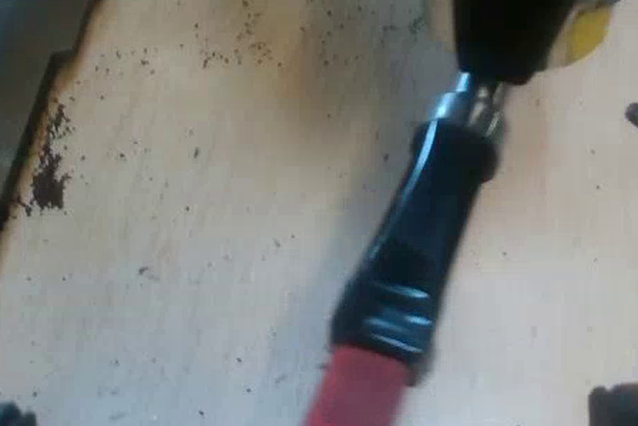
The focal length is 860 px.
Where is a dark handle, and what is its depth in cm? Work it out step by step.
Location: (388, 307)
Edge pixels: (374, 349), (457, 126)
Span in the image = √((457 − 374)² + (349 − 126)²) = 238 px
Real span ≈ 6.4 cm
Distance = focal length × real span ÷ span in the image = 860 × 6.4 ÷ 238 = 23.1 cm
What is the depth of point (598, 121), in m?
0.33
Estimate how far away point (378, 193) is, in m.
0.33
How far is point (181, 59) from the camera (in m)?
0.36
